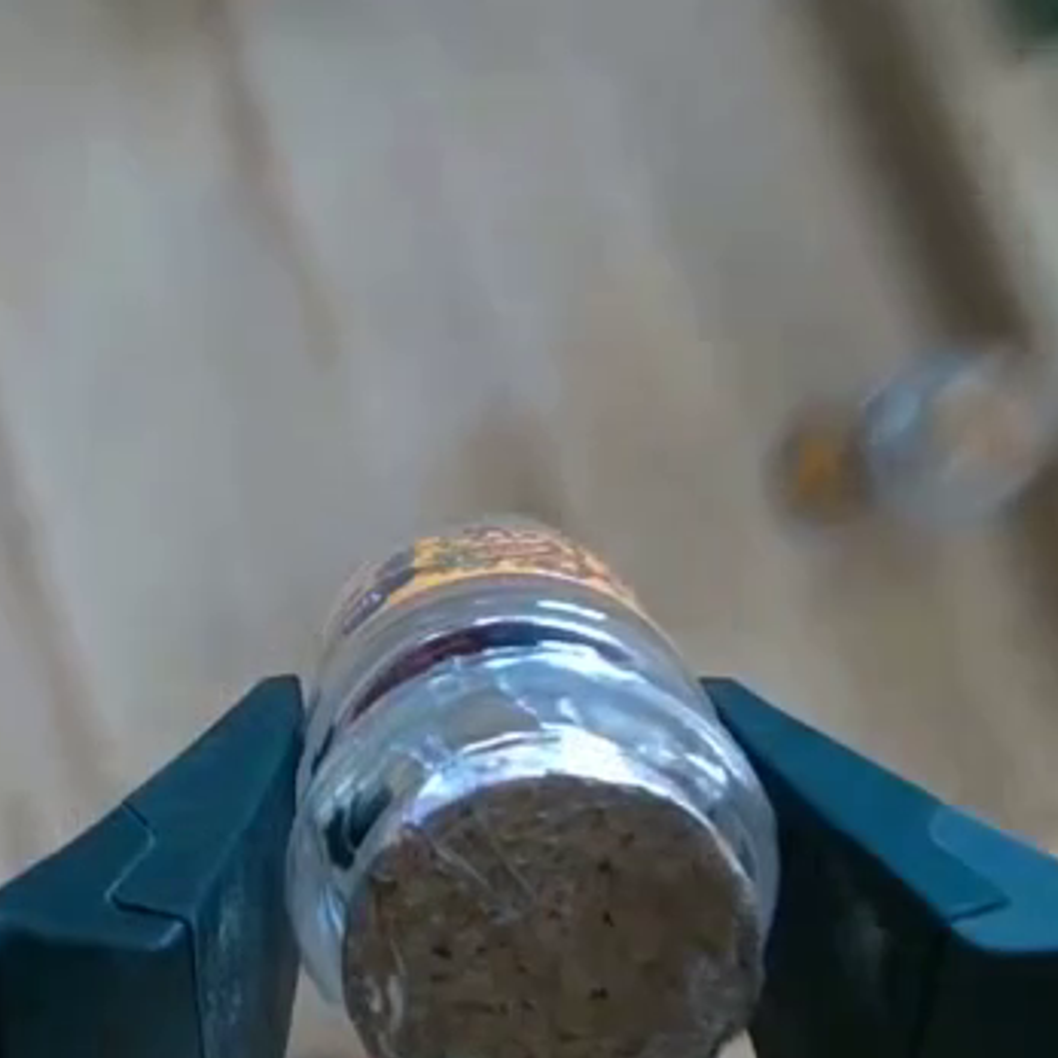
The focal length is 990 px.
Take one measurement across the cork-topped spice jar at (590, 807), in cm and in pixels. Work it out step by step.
Actual size ≈ 3.6 cm
Edges: (300, 807), (766, 807)
Size in pixels = 766 - 300 = 466 px
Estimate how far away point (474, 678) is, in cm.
7.9
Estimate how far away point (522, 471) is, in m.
0.26
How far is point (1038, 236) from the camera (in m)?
0.23
